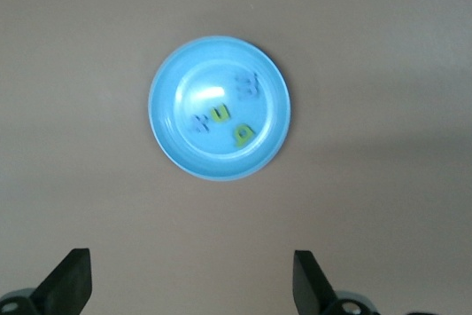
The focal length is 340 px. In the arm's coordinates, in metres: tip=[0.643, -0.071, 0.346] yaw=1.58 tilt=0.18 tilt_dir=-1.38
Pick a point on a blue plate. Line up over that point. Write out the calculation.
Blue plate: at (220, 102)
Where the gripper would land: (249, 153)
Offset right in the image ≈ -0.042 m
Offset up in the image ≈ 0.074 m
Image right, in the arm's axes = (cos(yaw), sin(yaw)) = (cos(1.58), sin(1.58)) = (-0.009, 1.000)
Image up, in the arm's axes = (-sin(yaw), cos(yaw)) = (-1.000, -0.009)
Move = offset right × image right + offset up × image up = -0.042 × (-0.009, 1.000) + 0.074 × (-1.000, -0.009) = (-0.074, -0.043) m
Target = tip + move = (0.643, -0.071) + (-0.074, -0.043) = (0.569, -0.114) m
Length of the move = √((-0.074)² + (-0.043)²) = 0.086 m
Lined up before moving (within 0.02 m)? 0.086 ≥ 0.02, so no
